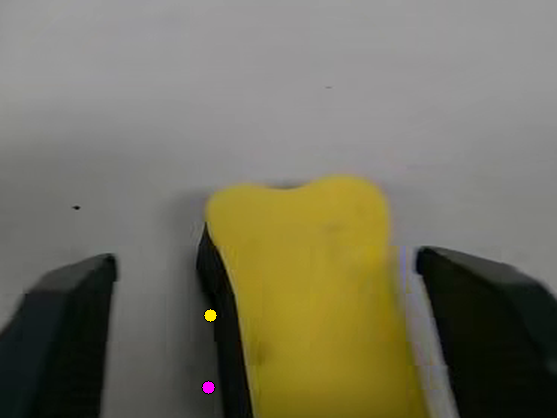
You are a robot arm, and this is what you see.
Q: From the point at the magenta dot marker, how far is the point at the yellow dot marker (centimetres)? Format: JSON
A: {"value_cm": 1.5}
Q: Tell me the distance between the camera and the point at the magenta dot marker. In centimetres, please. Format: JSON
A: {"value_cm": 11.7}
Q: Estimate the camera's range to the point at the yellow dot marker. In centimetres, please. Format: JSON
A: {"value_cm": 12.3}
